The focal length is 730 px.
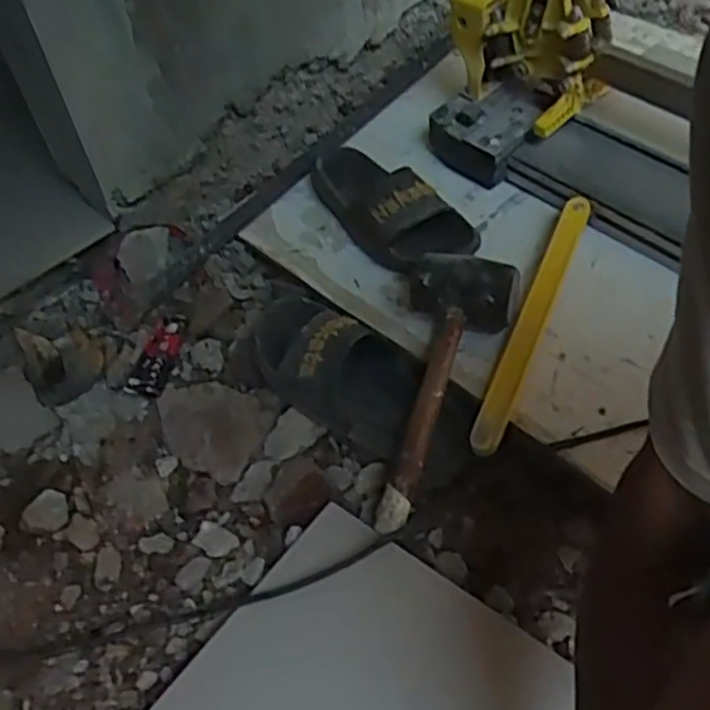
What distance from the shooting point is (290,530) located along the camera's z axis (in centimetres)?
69.6

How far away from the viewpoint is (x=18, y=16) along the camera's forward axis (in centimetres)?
74.2

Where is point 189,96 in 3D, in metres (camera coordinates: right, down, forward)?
(-0.196, -0.307, 0.862)

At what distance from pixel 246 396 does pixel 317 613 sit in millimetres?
243

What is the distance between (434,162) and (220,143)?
281 millimetres

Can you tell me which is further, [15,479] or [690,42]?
[690,42]

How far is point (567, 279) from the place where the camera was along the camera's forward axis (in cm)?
79.3

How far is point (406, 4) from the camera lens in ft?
3.44

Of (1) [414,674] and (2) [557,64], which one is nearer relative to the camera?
(1) [414,674]

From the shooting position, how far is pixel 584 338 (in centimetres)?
75.7

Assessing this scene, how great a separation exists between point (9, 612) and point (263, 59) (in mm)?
679

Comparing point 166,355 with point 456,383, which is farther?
point 166,355

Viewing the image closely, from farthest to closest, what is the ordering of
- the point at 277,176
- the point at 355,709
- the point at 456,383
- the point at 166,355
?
the point at 277,176, the point at 166,355, the point at 456,383, the point at 355,709

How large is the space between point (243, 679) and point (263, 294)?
447 mm

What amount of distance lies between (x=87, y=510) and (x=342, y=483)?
0.838 ft

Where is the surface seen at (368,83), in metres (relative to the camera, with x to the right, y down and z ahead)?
(0.021, -0.412, 1.099)

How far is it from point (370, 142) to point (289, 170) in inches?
4.89

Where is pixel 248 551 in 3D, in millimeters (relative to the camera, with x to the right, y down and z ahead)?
(-101, 185, 696)

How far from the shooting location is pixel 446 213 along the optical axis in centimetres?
85.2

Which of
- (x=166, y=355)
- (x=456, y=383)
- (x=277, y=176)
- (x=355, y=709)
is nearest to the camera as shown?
(x=355, y=709)

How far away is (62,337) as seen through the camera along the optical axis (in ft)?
2.73

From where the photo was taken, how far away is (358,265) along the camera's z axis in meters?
0.87

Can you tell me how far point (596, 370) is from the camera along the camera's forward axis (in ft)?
2.42
